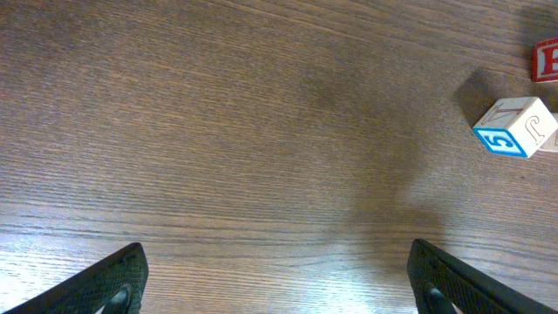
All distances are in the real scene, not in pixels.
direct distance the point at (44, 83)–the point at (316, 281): 22 centimeters.
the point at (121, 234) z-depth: 19 centimeters.
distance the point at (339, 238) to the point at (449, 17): 18 centimeters.
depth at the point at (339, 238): 21 centimeters.
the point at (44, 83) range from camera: 17 centimeters.
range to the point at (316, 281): 21 centimeters.
